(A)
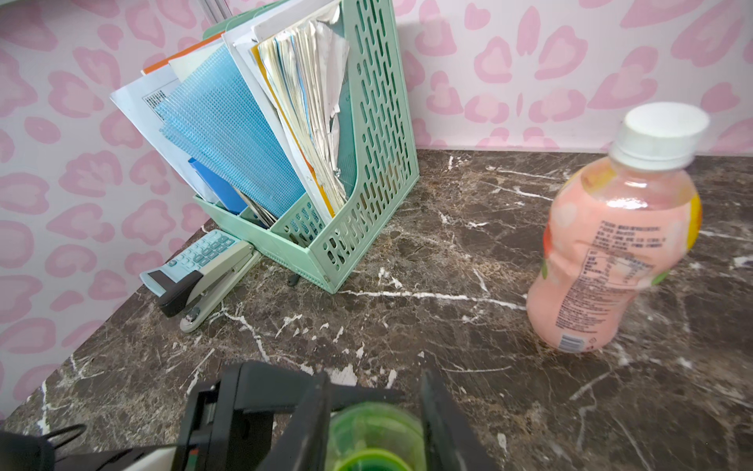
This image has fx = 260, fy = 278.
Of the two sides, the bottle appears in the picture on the right.
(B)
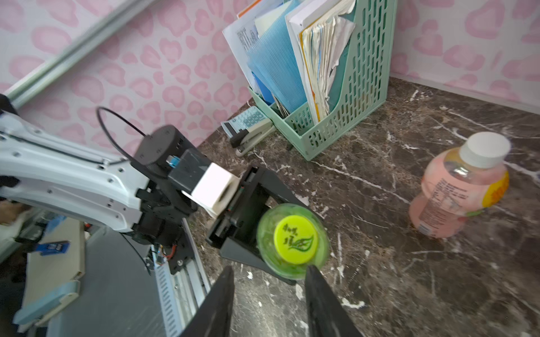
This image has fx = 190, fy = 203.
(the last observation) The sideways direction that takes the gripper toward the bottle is right.
